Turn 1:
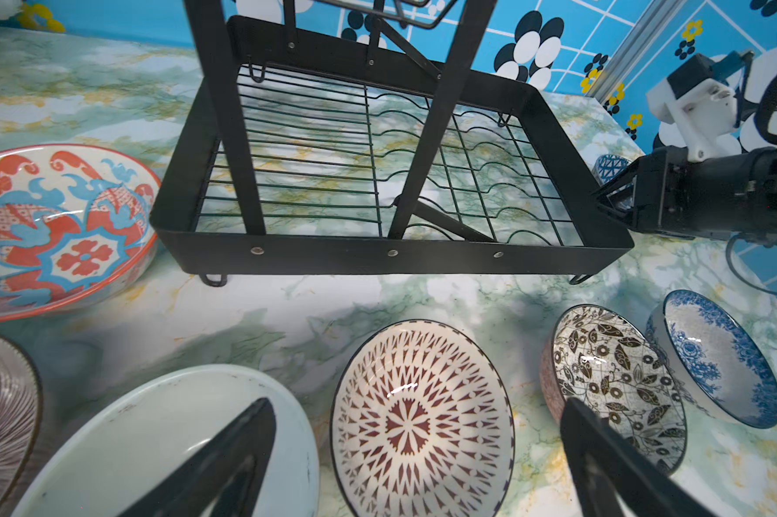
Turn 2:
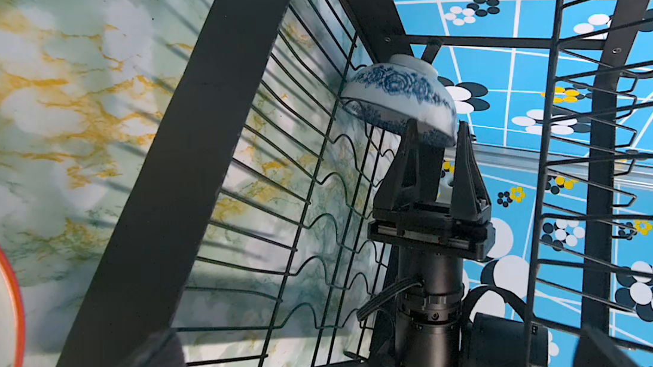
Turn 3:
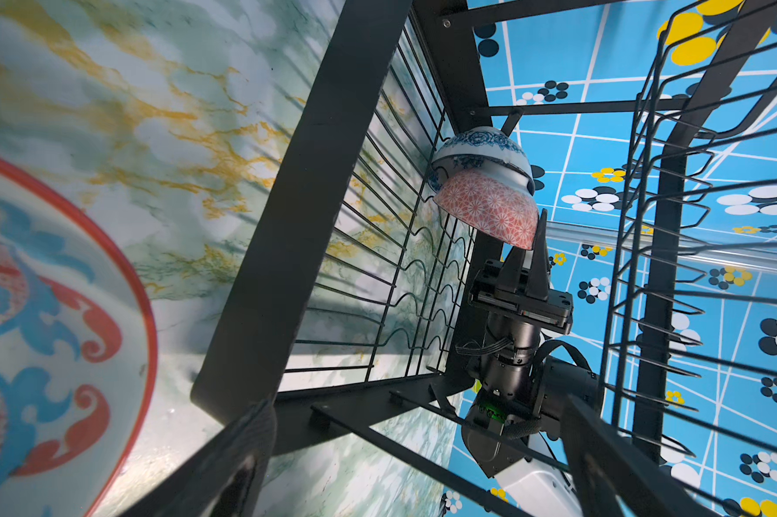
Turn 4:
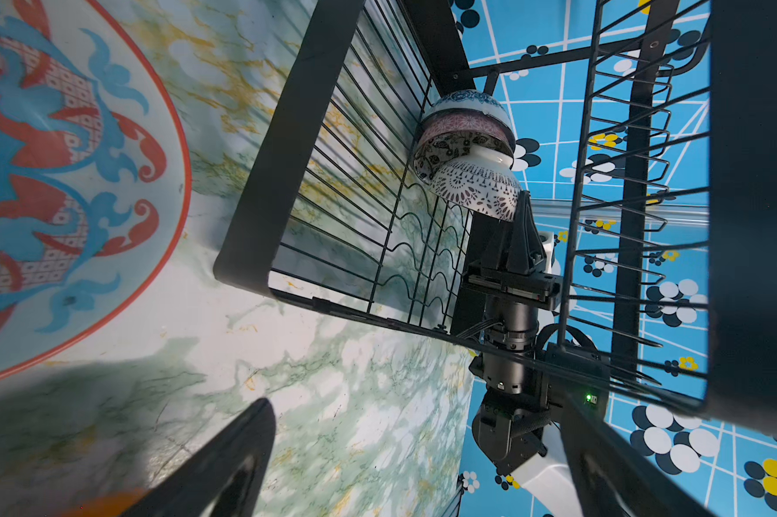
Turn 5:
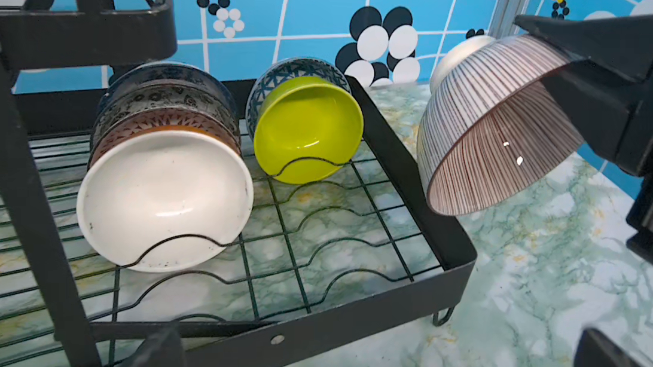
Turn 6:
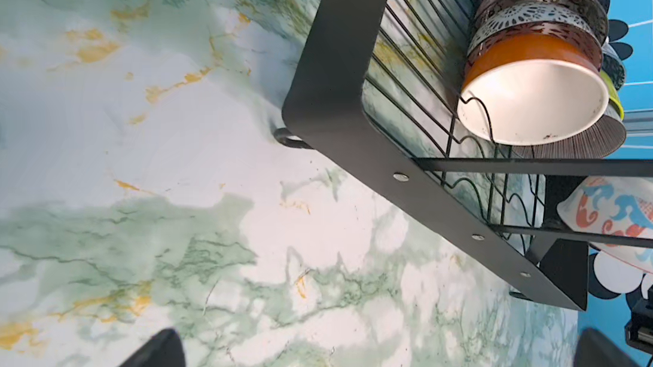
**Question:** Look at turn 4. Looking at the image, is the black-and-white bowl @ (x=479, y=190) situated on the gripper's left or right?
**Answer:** Right

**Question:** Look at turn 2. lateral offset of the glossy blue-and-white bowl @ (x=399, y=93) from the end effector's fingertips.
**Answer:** 2.5 centimeters to the right

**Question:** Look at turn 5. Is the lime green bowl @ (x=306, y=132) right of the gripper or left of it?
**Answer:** Left

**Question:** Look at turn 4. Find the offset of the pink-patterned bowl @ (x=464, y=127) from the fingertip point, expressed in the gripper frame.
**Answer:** 5.5 centimeters to the right, 5.4 centimeters up and 26.7 centimeters forward

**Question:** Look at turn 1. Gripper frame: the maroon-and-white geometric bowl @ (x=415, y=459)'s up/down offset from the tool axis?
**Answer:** 13.6 centimeters down

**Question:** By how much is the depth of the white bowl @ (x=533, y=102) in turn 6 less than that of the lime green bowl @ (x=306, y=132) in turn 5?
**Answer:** 6.9 centimeters

